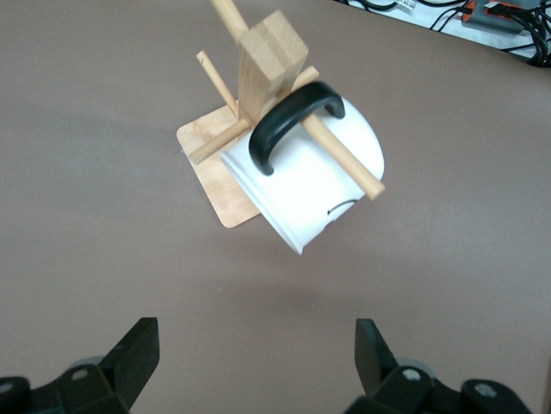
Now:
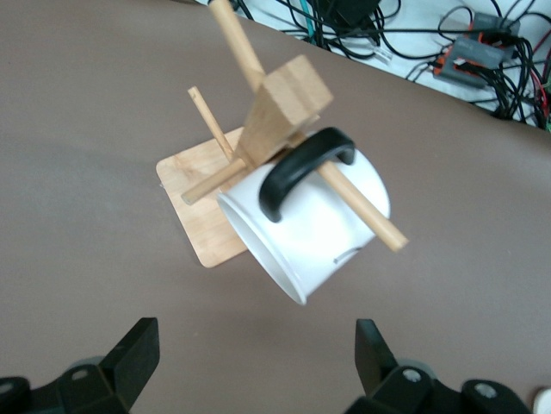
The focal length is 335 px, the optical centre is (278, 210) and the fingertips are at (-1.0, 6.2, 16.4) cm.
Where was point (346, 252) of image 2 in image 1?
[340, 203]
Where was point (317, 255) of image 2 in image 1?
[310, 207]
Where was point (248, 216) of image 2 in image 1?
[243, 171]
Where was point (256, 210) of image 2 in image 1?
[250, 164]
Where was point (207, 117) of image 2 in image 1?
[216, 81]
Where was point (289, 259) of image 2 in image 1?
[282, 210]
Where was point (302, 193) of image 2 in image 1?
[293, 147]
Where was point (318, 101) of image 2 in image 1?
[294, 55]
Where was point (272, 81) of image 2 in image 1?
[249, 38]
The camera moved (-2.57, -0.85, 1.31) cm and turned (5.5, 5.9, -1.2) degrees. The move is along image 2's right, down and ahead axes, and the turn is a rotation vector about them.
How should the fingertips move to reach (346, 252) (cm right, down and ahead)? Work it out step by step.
Same point in image 1: (340, 203)
Lens distortion: small
Without the rotation = (340, 203) rotated by (-5.5, -5.9, 1.2) degrees = (305, 236)
Parallax in x = 305 - 346 = -41 px
Pixels from centre = 305 - 278 = 27 px
Depth = (focal length · move right - pixels from centre · move ahead) / parallax = (335 · (-2.57) - 27 · 1.31) / (-41) = (-860.95 - 35.37) / (-41) = -896.32 / (-41) = 21.9 cm
Right of the camera = (x - centre x) · depth / focal length = (346 - 278) · 21.9 / 335 = 4.4 cm
Down from the camera = (y - centre y) · depth / focal length = (252 - 210) · 21.9 / 335 = 2.7 cm
Offset = (right, down, depth) - fingertips = (4.4, 2.7, 21.9) - (-1.0, 6.2, 16.4) = (5.4, -3.5, 5.5) cm
Between the fingers? no
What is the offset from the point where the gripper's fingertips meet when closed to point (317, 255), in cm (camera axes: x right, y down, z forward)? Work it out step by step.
Same point in image 1: (310, 207)
Lens distortion: small
Without the rotation = (310, 207) rotated by (-5.5, -5.9, 1.2) degrees = (275, 240)
Parallax in x = 275 - 317 = -42 px
Pixels from centre = 275 - 278 = -3 px
Depth = (focal length · move right - pixels from centre · move ahead) / parallax = (335 · (-2.57) - (-3) · 1.31) / (-42) = (-860.95 - (-3.93)) / (-42) = -857.02 / (-42) = 20.4 cm
Right of the camera = (x - centre x) · depth / focal length = (317 - 278) · 20.4 / 335 = 2.4 cm
Down from the camera = (y - centre y) · depth / focal length = (255 - 210) · 20.4 / 335 = 2.7 cm
Offset = (right, down, depth) - fingertips = (2.4, 2.7, 20.4) - (-1.0, 6.2, 16.4) = (3.4, -3.5, 4.0) cm
Between the fingers? no
